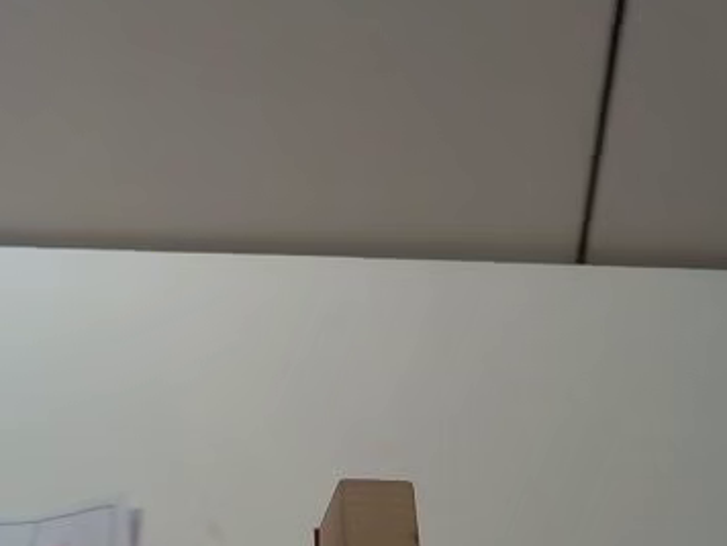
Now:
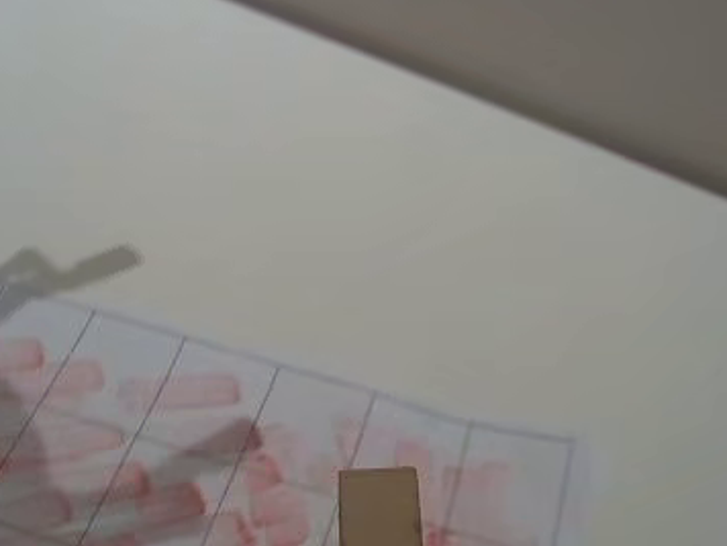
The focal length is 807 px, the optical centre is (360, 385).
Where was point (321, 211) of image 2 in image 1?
out of view
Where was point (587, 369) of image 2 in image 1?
[133, 444]
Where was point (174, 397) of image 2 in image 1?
out of view
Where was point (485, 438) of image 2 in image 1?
[46, 529]
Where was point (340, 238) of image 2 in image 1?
out of view
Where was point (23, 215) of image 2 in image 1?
out of view
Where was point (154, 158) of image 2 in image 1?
out of view
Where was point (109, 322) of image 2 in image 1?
out of view
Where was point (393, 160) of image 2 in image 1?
out of view
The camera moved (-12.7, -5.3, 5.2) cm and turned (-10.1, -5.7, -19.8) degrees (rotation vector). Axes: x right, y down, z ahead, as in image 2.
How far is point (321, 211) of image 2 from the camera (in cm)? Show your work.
Same point in image 1: out of view, so can't triangulate
Depth ≈ 29.5 cm
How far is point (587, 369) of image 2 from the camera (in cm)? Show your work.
Same point in image 1: (133, 444)
Lens distortion: small
Corrected for the turn = (133, 444) rotated by (10.1, 5.7, 19.8) degrees = (232, 238)
Shift in x = 232 - 587 = -355 px
Pixels from centre = 232 - 360 = -128 px
Depth = (focal length × move right - pixels from centre × move ahead) / shift = (807 × (-12.7) - (-128) × 5.2) / (-355) = (-10248.9 - (-665.6)) / (-355) = -9583.3 / (-355) = 27.0 cm
